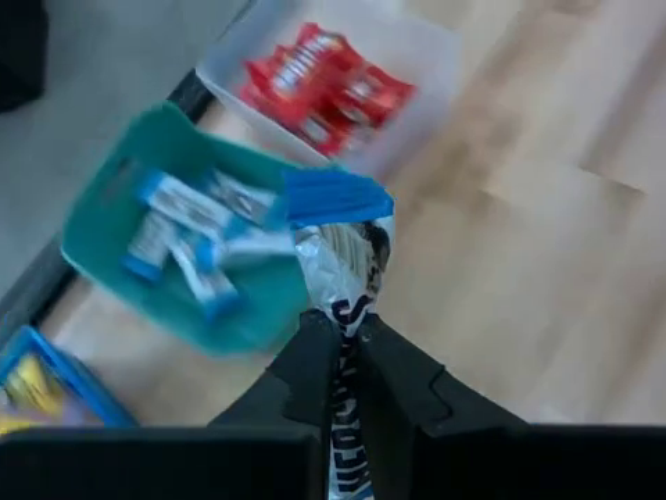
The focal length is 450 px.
distance from camera to the light blue-white candy packet seen at [336, 243]? [cm] -> Close to 9.5 cm.
what is distance of the spot at [482, 140] to the camera
[cm] -> I'd say 35.4 cm.
What's the depth of the spot at [214, 260] in this frame? [cm] -> Roughly 34.3 cm from the viewpoint.
How far from the camera would you say the spot at [364, 268] is? [cm] -> Depth: 9.6 cm.
